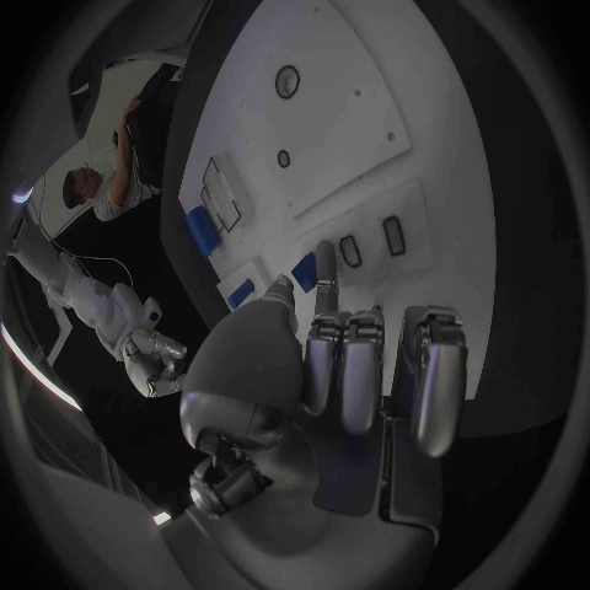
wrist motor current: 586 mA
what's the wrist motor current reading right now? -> 586 mA
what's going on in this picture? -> a grey robot hand is reaching over a white table with blue pieces and pale boards with dark-outlined shapes, while another robot arm and a person are off to the left.
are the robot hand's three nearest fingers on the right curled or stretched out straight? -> they're curled over.
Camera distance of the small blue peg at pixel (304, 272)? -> ~14.2 cm
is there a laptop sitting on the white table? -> no, there's no laptop on the table.
